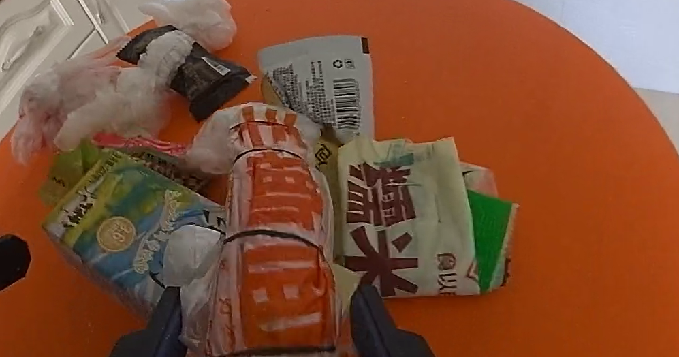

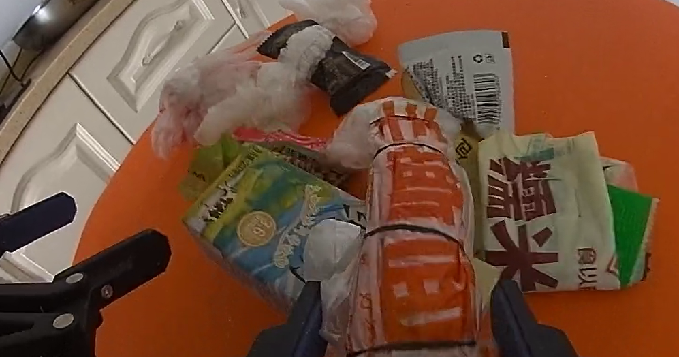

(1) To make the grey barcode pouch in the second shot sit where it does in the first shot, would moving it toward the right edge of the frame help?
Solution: no
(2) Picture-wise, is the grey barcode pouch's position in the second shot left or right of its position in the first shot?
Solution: right
